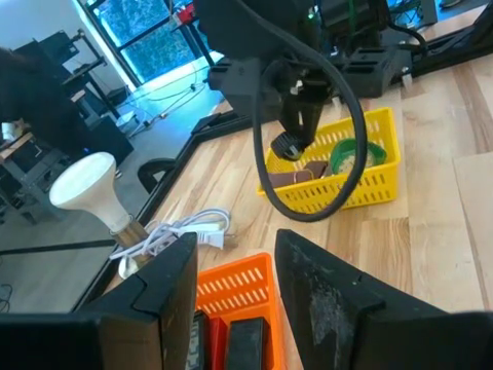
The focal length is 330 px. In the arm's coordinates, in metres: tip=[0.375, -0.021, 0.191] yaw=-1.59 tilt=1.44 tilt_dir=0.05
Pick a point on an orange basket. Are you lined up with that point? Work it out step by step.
Orange basket: at (233, 288)
Where the gripper would land if it went straight down: below the image
Gap right in the image ≈ -0.071 m
Gap up in the image ≈ 0.156 m
Image right, in the arm's axes = (cos(yaw), sin(yaw)) = (cos(-1.59), sin(-1.59)) = (-0.019, -1.000)
Image up, in the arm's axes = (-sin(yaw), cos(yaw)) = (1.000, -0.019)
Move = gap right × image right + gap up × image up = -0.071 × (-0.019, -1.000) + 0.156 × (1.000, -0.019) = (0.157, 0.068) m
Target = tip + move = (0.375, -0.021) + (0.157, 0.068) = (0.532, 0.047) m
Distance to move = √(0.157² + 0.068²) = 0.171 m
Lined up (within 0.02 m)? 0.171 ≥ 0.02, so no
